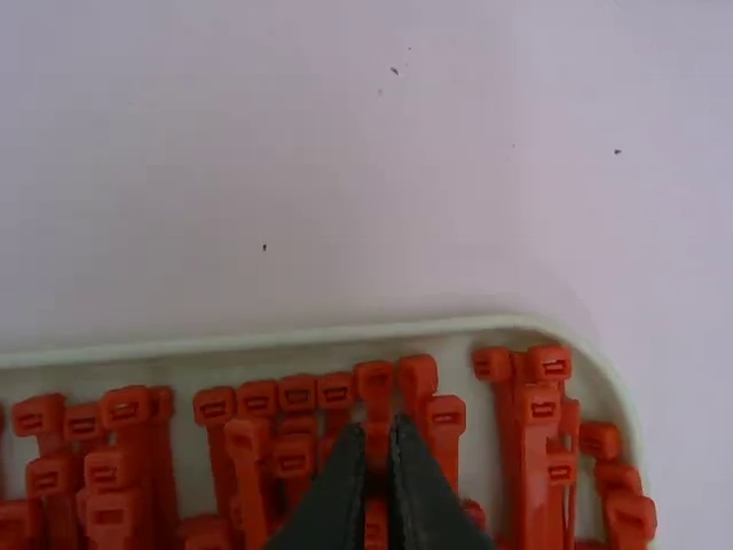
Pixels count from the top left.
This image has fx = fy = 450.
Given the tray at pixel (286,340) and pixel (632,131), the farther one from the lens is pixel (632,131).
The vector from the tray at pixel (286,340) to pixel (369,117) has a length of 6.6 cm.
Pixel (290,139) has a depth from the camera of 12.3 cm.
